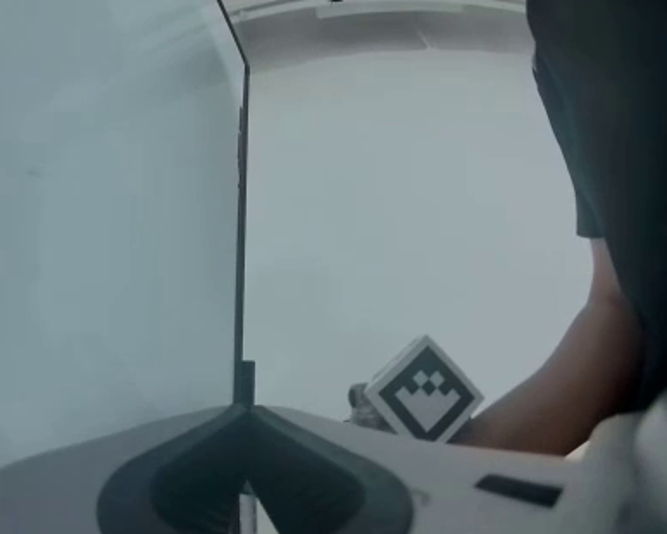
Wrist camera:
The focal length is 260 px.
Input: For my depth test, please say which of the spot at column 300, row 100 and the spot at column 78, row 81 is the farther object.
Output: spot at column 300, row 100
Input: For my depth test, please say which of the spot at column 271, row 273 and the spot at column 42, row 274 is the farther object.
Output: spot at column 271, row 273
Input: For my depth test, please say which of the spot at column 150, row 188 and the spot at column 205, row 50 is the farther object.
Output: spot at column 205, row 50
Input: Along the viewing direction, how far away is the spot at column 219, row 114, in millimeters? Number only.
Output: 299
